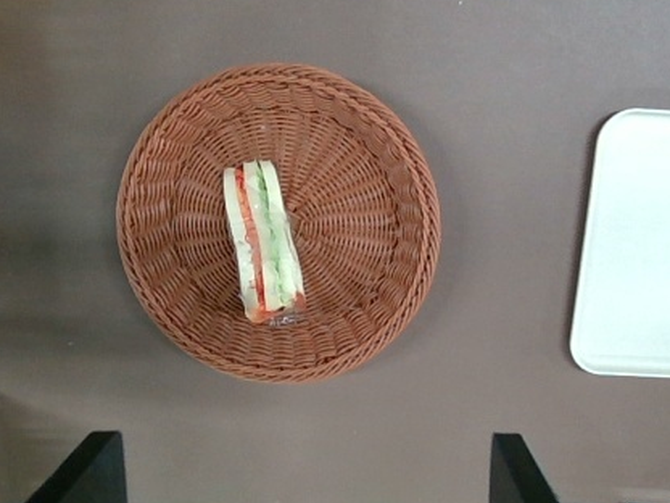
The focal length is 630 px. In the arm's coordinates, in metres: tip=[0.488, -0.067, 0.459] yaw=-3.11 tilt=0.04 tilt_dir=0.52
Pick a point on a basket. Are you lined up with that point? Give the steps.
Basket: at (359, 192)
Spot straight below the gripper: (358, 211)
Error right in the image ≈ 0.001 m
Error up in the image ≈ 0.018 m
Image right, in the arm's axes = (cos(yaw), sin(yaw)) = (cos(-3.11), sin(-3.11)) = (-1.000, -0.032)
Image up, in the arm's axes = (-sin(yaw), cos(yaw)) = (0.032, -1.000)
Move = error right · image right + error up · image up = 0.001 · (-1.000, -0.032) + 0.018 · (0.032, -1.000) = (0.000, -0.018) m
New position = tip + move = (0.488, -0.067) + (0.000, -0.018) = (0.488, -0.085) m
Length of the move = √(0.000² + (-0.018)²) = 0.018 m
Lined up (within 0.02 m)? 0.018 < 0.02, so yes
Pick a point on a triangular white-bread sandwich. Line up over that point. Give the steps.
Triangular white-bread sandwich: at (260, 224)
Spot straight below the gripper: (358, 211)
Error right in the image ≈ -0.084 m
Error up in the image ≈ -0.002 m
Image right, in the arm's axes = (cos(yaw), sin(yaw)) = (cos(-3.11), sin(-3.11)) = (-1.000, -0.032)
Image up, in the arm's axes = (-sin(yaw), cos(yaw)) = (0.032, -1.000)
Move = error right · image right + error up · image up = -0.084 · (-1.000, -0.032) + (-0.002) · (0.032, -1.000) = (0.084, 0.005) m
New position = tip + move = (0.488, -0.067) + (0.084, 0.005) = (0.572, -0.062) m
Length of the move = √(0.084² + 0.005²) = 0.084 m
Lined up before the move (within 0.02 m)? 0.084 ≥ 0.02, so no
